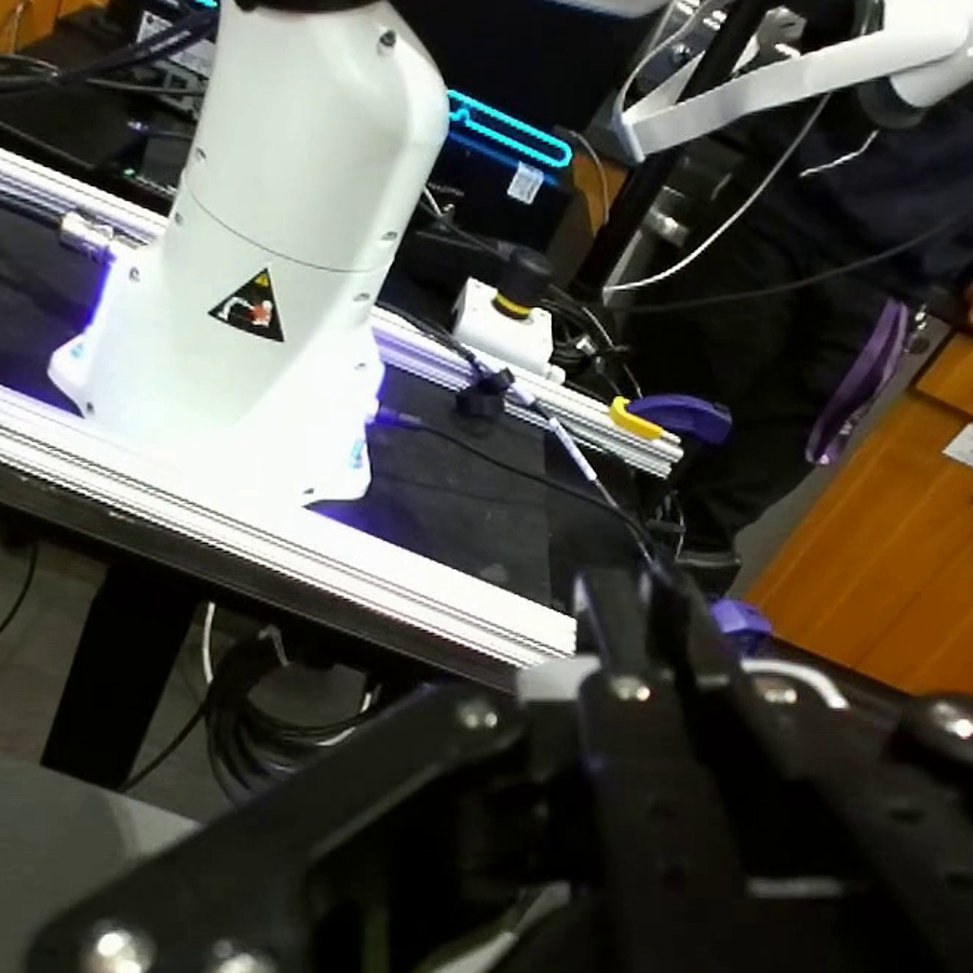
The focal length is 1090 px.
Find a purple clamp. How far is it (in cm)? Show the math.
Location: (688, 416)
Edges: (635, 400), (731, 430)
Apparent size = sqrt((731 - 635)^2 + (430 - 400)^2) = 101 px
Actual size ≈ 7.3 cm
Depth = focal length * actual size / apparent size = 1090 * 7.3 / 101 = 78.8 cm
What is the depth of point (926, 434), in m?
1.959
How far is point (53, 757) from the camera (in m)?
0.790
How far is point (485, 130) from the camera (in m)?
1.013
